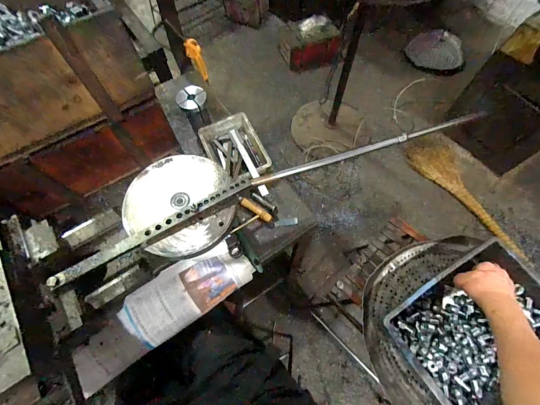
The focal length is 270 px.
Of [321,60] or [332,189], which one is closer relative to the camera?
[332,189]

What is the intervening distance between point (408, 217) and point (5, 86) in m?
1.533

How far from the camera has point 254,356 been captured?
51.1cm

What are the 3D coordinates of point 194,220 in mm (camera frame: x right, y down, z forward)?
(-124, 29, 444)

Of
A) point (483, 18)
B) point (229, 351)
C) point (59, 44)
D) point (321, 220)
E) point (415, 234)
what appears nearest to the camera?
point (59, 44)

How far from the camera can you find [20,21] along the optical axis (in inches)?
17.15

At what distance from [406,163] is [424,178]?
124mm

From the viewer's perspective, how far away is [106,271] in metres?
0.447

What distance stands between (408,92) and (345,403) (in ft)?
5.422

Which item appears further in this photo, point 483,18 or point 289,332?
point 483,18

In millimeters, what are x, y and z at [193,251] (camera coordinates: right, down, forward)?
(-122, 77, 427)

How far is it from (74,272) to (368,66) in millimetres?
1939

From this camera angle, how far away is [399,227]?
0.678 meters

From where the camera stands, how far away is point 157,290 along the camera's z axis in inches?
19.77

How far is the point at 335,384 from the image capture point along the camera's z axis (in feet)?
3.525

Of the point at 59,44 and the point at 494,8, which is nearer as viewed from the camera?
the point at 59,44

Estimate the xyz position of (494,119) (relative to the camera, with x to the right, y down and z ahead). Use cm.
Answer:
(114.3, -42.5, 137.9)

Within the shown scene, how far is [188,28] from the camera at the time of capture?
2.114 m

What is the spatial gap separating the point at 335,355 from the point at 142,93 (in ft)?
3.784

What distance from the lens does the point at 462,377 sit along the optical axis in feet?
1.542

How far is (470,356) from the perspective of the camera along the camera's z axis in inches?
18.79

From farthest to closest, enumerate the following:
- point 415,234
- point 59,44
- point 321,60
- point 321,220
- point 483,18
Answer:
1. point 483,18
2. point 321,60
3. point 321,220
4. point 415,234
5. point 59,44

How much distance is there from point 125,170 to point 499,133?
66.99 inches
